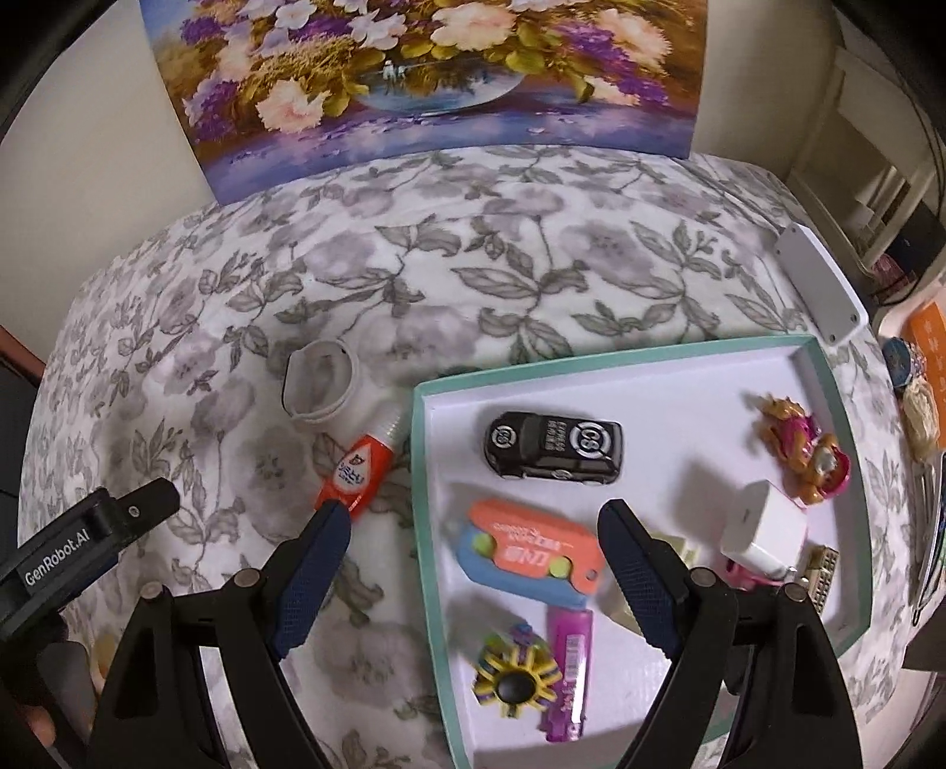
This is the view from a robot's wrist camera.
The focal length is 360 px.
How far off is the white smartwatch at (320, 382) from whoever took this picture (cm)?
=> Approximately 22.6 centimetres
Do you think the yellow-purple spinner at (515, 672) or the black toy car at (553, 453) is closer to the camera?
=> The yellow-purple spinner
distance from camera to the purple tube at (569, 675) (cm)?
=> Approximately 14.0 centimetres
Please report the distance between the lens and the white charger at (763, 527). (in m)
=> Approximately 0.125 metres
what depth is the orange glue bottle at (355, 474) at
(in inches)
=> Approximately 7.2 inches
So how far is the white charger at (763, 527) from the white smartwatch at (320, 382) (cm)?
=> Approximately 27.1 centimetres
